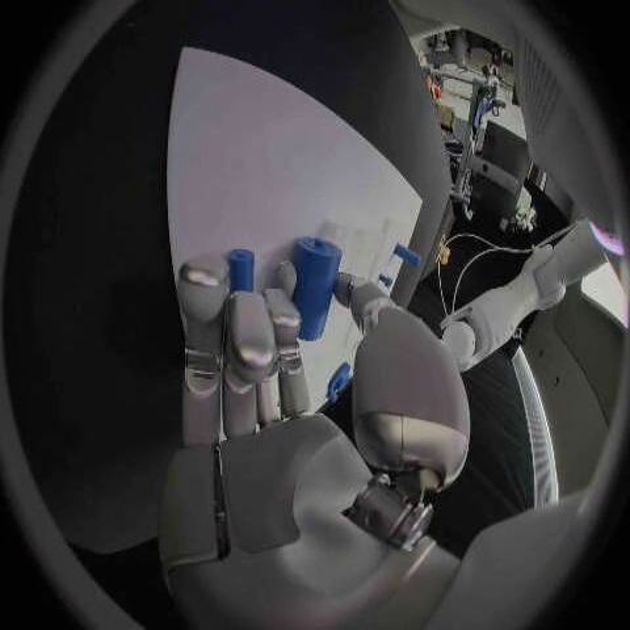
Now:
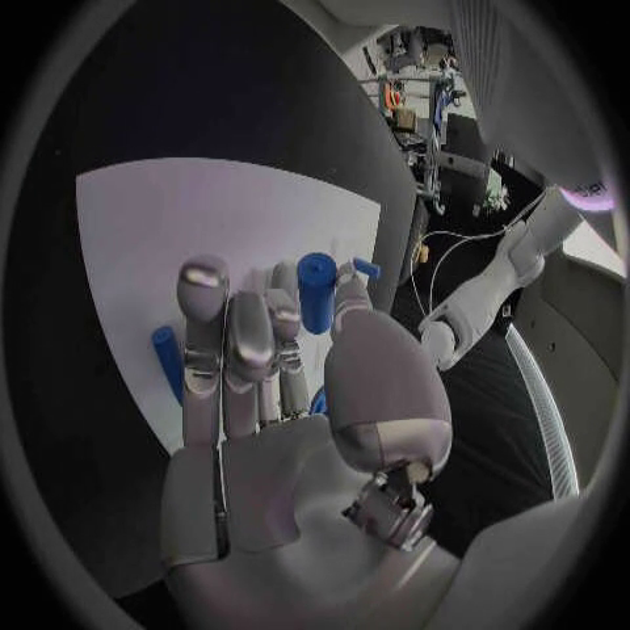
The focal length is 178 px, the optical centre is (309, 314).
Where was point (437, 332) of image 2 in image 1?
[459, 333]
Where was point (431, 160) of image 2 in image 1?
[465, 163]
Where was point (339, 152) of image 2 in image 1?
[398, 133]
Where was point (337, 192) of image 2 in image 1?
[392, 172]
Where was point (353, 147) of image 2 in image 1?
[409, 132]
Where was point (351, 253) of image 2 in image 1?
[393, 236]
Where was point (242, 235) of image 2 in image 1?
[311, 187]
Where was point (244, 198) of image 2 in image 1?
[319, 150]
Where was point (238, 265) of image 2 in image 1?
[302, 218]
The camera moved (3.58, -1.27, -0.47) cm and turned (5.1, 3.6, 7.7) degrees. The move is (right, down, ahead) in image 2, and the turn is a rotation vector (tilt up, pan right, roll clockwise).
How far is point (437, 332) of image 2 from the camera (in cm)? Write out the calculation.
Same point in image 1: (459, 333)
Lens distortion: too large to triangulate
Depth by eye ~ 32.4 cm
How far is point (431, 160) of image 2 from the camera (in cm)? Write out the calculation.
Same point in image 1: (465, 163)
Lens distortion: too large to triangulate
Depth by eye ~ 82.3 cm
